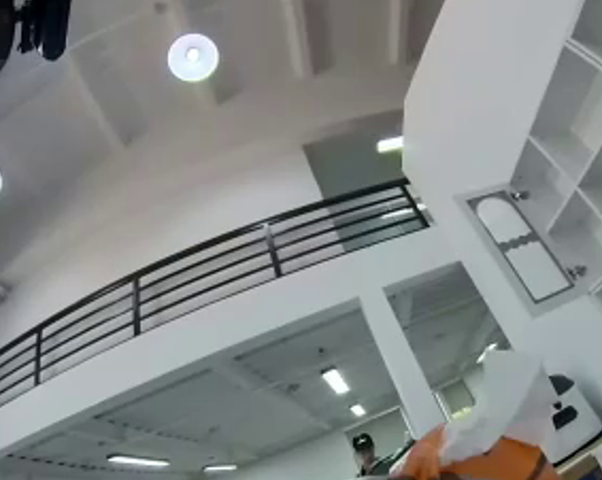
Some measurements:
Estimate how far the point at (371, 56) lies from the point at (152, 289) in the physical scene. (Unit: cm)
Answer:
about 409.8 centimeters
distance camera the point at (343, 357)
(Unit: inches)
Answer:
about 155.6 inches
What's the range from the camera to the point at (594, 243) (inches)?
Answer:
about 39.9 inches
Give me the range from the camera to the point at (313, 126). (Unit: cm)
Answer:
about 434.9 centimeters
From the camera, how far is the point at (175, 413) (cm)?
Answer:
about 401.6 centimeters
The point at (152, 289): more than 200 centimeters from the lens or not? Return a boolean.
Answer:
true
